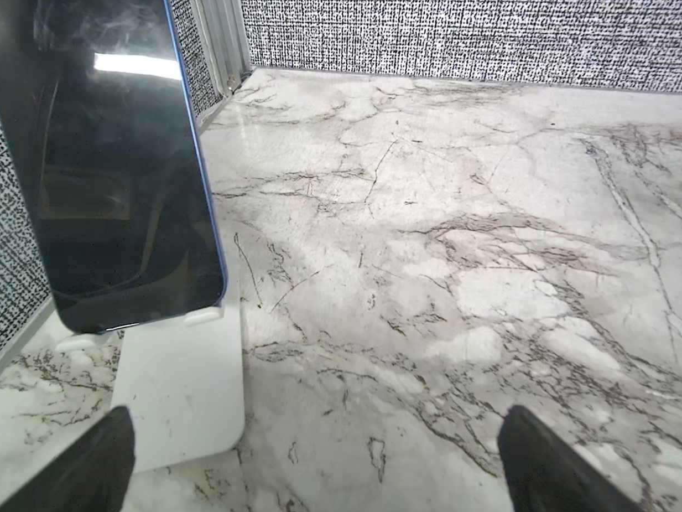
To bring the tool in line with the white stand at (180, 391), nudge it left.
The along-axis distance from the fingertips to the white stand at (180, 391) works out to 2.8 in.
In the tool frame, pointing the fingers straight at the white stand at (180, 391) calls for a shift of 2.6 in to the left and 2.8 in down.
